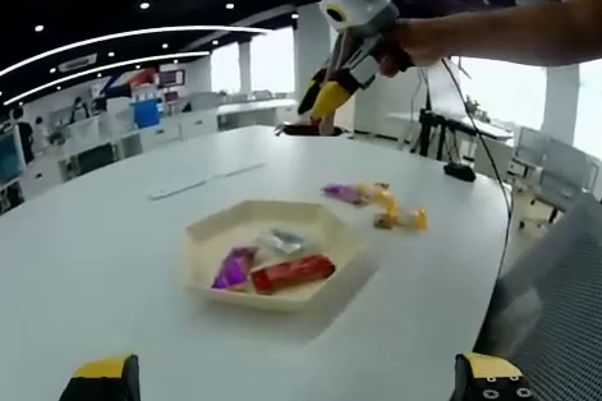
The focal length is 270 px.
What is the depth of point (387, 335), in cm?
22.9
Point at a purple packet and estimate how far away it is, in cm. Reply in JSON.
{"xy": [231, 276], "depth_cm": 27.3}
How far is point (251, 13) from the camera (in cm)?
389.4
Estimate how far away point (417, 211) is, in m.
0.406
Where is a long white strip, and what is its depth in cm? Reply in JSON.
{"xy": [187, 54], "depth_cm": 514.5}
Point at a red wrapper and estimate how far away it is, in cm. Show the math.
Position in the image: (269, 280)
Edge pixels: (254, 284), (331, 262)
Size in pixels = √((331 − 254)² + (284 − 262)²) = 80 px
True size ≈ 8.6 cm
Depth = focal length × true size / size in pixels = 270 × 8.6 / 80 = 29.0 cm
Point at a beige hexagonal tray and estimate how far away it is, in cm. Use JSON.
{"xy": [238, 225], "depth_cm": 38.5}
